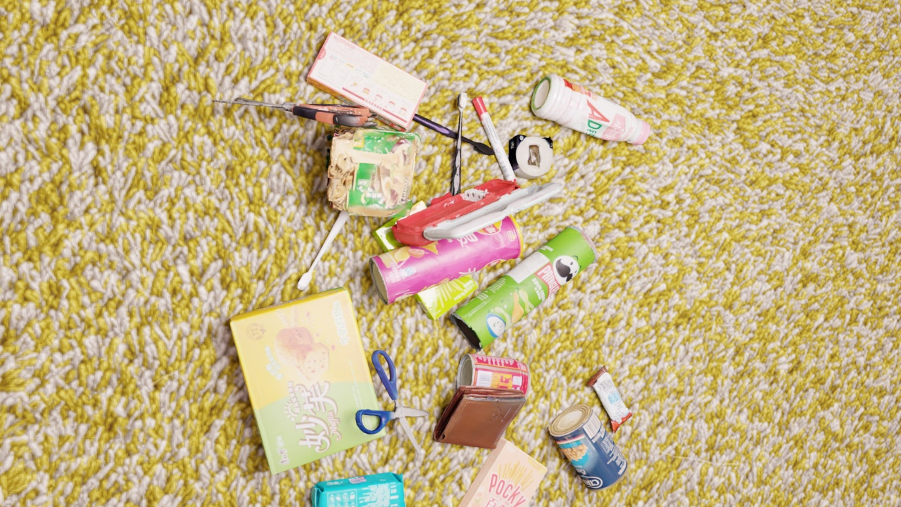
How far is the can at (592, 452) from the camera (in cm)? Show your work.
Opposite edges: (564, 410), (613, 484)
Physical size across the view ≈ 13.6 cm
Size in pixels = √((613 - 564)² + (484 - 410)²) = 89 px
Focal length ≈ 650 px
Depth = focal length · physical size / size in pixels = 650 · 13.6 / 89 = 99.3 cm
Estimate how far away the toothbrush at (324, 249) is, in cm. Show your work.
Opposite edges: (345, 211), (299, 290)
Physical size across the view ≈ 12.8 cm
Size in pixels = √((345 - 299)² + (290 - 211)²) = 91 px
Depth = focal length · physical size / size in pixels = 650 · 12.8 / 91 = 91.4 cm
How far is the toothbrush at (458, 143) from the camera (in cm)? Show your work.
Opposite edges: (462, 92), (455, 195)
Physical size across the view ≈ 15.4 cm
Size in pixels = √((462 - 455)² + (195 - 92)²) = 103 px
Depth = focal length · physical size / size in pixels = 650 · 15.4 / 103 = 97.2 cm
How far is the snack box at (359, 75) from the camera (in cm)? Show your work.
Opposite edges: (316, 55), (418, 106)
Physical size across the view ≈ 16.3 cm
Size in pixels = √((418 - 316)² + (106 - 55)²) = 114 px
Depth = focal length · physical size / size in pixels = 650 · 16.3 / 114 = 92.9 cm
